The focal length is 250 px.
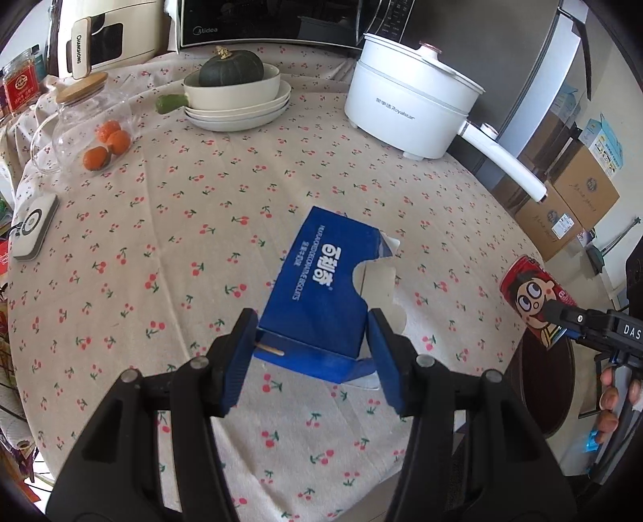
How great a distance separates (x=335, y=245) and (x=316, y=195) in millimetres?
139

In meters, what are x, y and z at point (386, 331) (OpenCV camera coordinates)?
(0.030, 0.031, 0.091)

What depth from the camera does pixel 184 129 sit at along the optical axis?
302 mm

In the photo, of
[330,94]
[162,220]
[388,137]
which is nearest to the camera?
[162,220]

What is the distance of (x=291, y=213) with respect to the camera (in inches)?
10.05

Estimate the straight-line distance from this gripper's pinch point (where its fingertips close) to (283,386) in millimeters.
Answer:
73

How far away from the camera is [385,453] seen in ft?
0.433

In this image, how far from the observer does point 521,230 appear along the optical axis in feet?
1.148

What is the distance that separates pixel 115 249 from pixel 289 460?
0.778ft

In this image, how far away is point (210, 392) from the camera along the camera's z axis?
63 millimetres

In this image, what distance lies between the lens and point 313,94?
43.1cm

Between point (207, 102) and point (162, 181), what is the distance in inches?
4.95

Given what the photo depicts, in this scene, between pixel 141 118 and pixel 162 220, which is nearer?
pixel 162 220

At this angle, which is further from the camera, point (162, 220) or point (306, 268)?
point (162, 220)

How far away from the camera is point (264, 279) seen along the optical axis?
0.207m

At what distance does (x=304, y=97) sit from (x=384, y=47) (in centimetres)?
20.2

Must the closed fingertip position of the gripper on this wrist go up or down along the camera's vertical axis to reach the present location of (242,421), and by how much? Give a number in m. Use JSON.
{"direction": "down", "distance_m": 0.084}

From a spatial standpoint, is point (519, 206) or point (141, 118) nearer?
point (141, 118)

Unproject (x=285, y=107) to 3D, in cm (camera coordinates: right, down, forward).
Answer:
(-3.9, -22.1, 32.9)

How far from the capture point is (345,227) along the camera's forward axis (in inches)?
5.93

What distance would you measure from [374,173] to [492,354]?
0.270 metres

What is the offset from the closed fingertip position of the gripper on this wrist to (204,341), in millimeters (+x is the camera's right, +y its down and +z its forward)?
(-80, 32, 36)

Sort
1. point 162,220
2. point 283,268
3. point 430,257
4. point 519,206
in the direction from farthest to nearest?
point 519,206 → point 430,257 → point 162,220 → point 283,268

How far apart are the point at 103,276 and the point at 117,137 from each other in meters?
0.213

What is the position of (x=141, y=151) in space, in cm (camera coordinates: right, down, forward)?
(-23.8, -14.2, 26.6)

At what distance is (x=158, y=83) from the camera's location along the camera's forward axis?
0.297 meters

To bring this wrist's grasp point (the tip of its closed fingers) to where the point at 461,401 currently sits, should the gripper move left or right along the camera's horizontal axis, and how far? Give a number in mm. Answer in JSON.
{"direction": "right", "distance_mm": 51}
